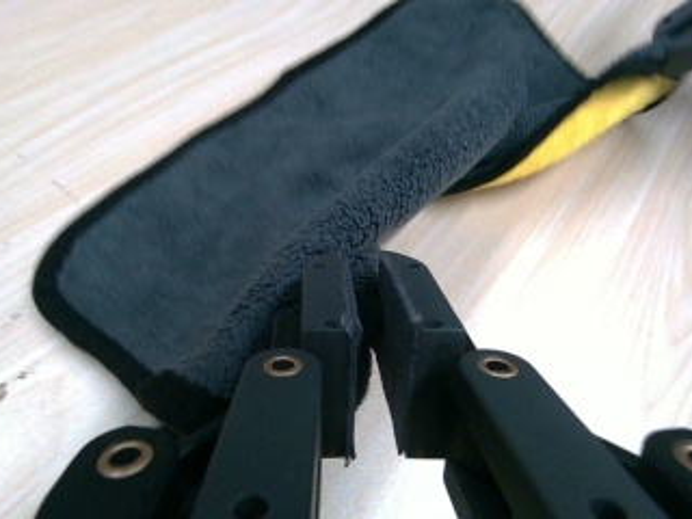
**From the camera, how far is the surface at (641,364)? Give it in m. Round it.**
Approximately 0.21 m.

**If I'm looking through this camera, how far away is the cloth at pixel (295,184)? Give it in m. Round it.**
Close to 0.23 m.

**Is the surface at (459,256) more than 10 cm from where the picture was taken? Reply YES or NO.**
YES.

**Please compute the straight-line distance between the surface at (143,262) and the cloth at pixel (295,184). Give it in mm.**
Straight line: 81 mm.

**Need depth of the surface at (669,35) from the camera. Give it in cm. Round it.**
Estimated at 24 cm.

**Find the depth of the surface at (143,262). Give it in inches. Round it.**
About 8 in from the camera.

